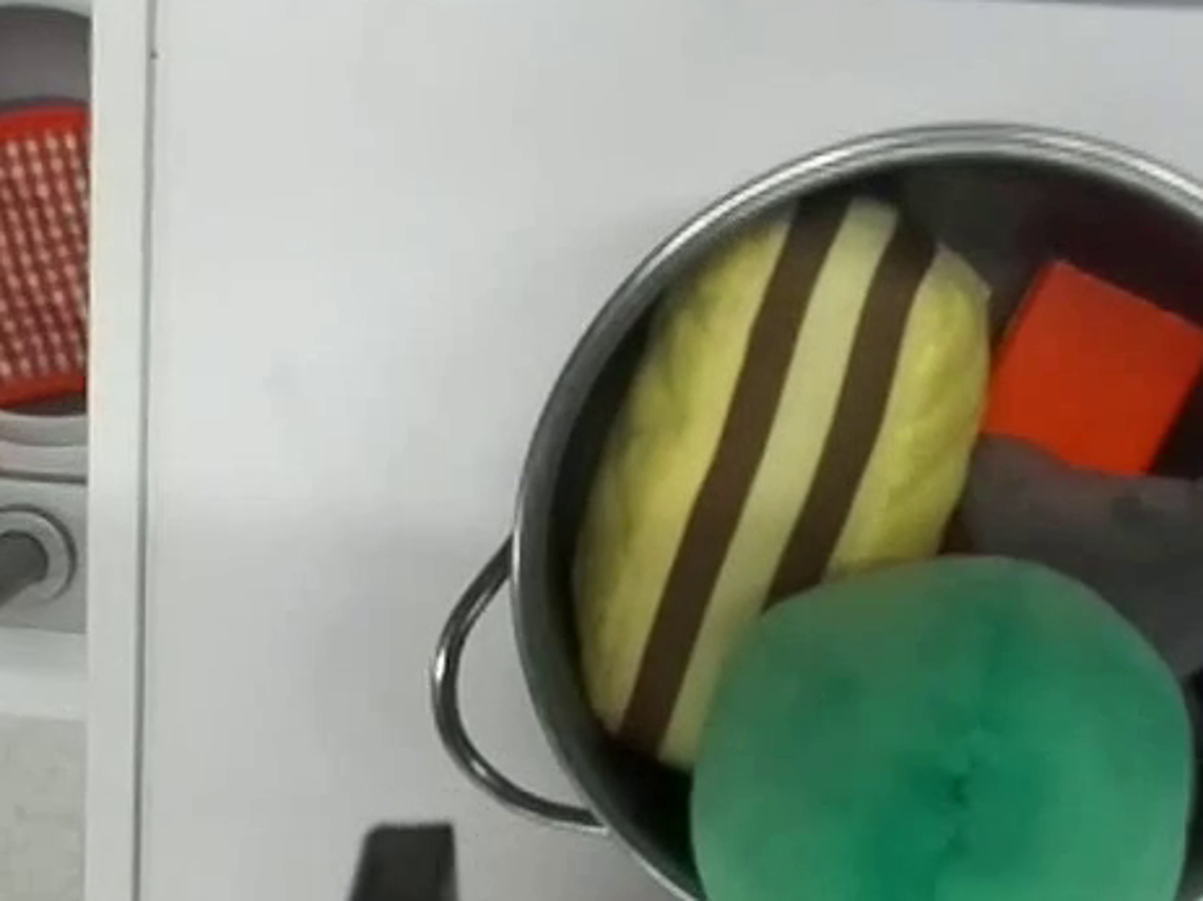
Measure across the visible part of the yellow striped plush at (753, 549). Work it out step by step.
Actual span ≈ 8.6 cm
Edges: (672, 766), (883, 204)
Span in pixels = √((883 - 672)² + (766 - 204)²) = 600 px
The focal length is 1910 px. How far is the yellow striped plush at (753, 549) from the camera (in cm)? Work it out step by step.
Distance from the camera = focal length · actual span / span in pixels = 1910 · 8.6 / 600 = 27.4 cm
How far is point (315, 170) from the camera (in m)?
0.30
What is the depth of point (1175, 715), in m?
0.24
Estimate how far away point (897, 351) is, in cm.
26.3
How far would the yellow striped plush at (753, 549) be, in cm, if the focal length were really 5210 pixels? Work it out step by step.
Distance from the camera = focal length · actual span / span in pixels = 5210 · 8.6 / 600 = 74.7 cm
